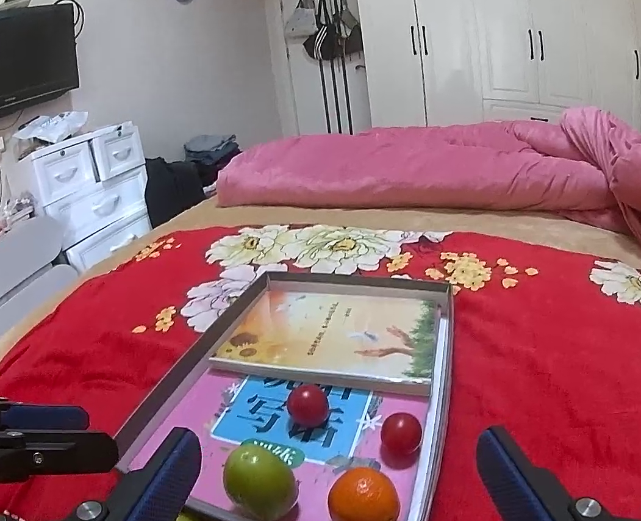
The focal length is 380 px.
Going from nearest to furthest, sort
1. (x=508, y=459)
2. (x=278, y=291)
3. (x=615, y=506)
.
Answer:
1. (x=508, y=459)
2. (x=615, y=506)
3. (x=278, y=291)

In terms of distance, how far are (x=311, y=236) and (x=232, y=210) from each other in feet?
1.171

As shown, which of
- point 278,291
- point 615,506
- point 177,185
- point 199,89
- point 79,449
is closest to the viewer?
point 79,449

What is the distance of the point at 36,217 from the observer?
1.042 metres

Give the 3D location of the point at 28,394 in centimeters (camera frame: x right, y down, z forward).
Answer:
(-34.3, 13.3, 31.4)

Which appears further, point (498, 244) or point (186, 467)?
point (498, 244)

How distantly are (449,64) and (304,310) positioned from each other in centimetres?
249.7

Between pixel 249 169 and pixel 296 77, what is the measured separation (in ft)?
9.157

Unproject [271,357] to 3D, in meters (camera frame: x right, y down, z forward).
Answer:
(-0.045, 0.086, 0.328)

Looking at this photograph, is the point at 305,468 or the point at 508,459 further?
the point at 305,468

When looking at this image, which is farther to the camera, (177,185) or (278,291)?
(177,185)

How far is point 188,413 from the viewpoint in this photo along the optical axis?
284mm

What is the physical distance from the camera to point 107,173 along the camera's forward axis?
1358mm

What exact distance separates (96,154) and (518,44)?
2528 millimetres

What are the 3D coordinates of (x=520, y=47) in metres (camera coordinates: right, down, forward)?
(1.293, -1.518, 1.981)

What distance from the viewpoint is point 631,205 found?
0.478 metres

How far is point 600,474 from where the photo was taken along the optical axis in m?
0.171

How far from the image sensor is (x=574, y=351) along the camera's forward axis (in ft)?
0.916

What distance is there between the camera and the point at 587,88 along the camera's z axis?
74.73 inches

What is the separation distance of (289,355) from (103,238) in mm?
1364

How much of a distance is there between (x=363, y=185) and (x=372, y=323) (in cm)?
45.4

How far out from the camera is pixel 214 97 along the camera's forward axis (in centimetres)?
252.2

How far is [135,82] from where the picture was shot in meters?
1.829
